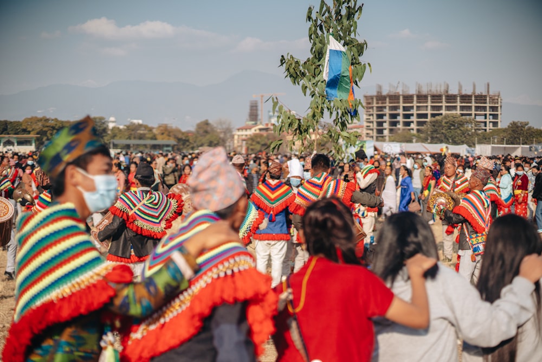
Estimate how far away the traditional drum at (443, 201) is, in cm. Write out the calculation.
Endpoints: (427, 203), (454, 203)
Physical size ≈ 38.6 cm
Size in the image = 454 - 427 = 27 px
Focal length ≈ 540 px
Distance = focal length · physical size / size in the image = 540 · 38.6 / 27 = 772.0 cm
